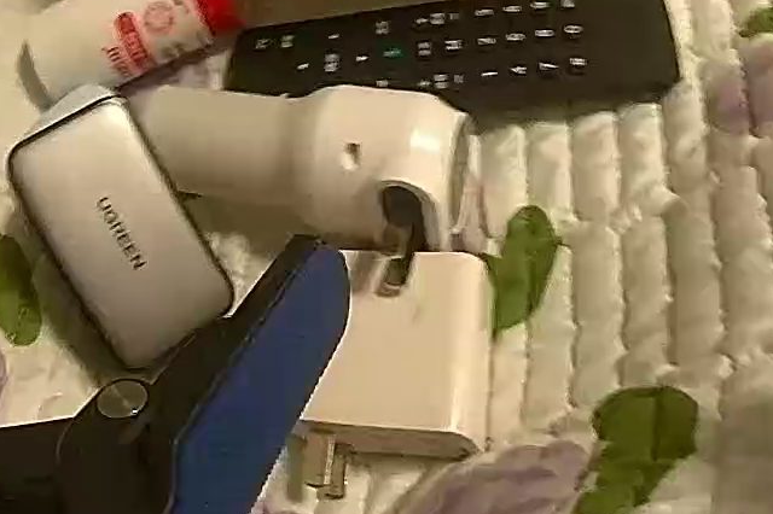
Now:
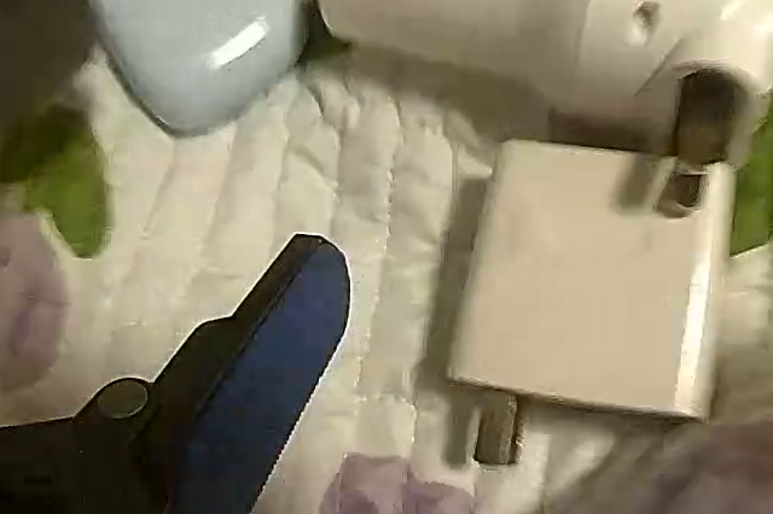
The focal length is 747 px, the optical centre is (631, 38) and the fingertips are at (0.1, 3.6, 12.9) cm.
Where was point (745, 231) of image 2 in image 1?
[509, 311]
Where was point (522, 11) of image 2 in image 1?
[278, 156]
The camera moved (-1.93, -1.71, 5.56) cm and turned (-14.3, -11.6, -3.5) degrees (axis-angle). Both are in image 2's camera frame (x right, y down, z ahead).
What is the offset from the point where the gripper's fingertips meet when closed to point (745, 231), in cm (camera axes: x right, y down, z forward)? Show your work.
Same point in image 1: (509, 311)
Lens distortion: too large to triangulate
Depth ≈ 15.6 cm
Right of the camera = (x - centre x) * depth / focal length = (745 - 631) * 15.6 / 747 = 2.4 cm
Down from the camera = (y - centre y) * depth / focal length = (231 - 38) * 15.6 / 747 = 4.0 cm
From the fingertips = (right, down, depth) - fingertips = (2.4, 4.0, 15.6) - (0.1, 3.6, 12.9) = (2.3, 0.4, 2.7) cm
Would the fingertips close on that exact spot? no
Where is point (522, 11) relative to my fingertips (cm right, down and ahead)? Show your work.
Same point in image 1: (278, 156)
Lens distortion: too large to triangulate
Depth ≈ 13.8 cm
Right of the camera = (x - centre x) * depth / focal length = (522 - 631) * 13.8 / 747 = -2.0 cm
Down from the camera = (y - centre y) * depth / focal length = (11 - 38) * 13.8 / 747 = -0.5 cm
From the fingertips = (right, down, depth) - fingertips = (-2.0, -0.5, 13.8) - (0.1, 3.6, 12.9) = (-2.1, -4.1, 0.9) cm
Would the fingertips close on that exact spot? no
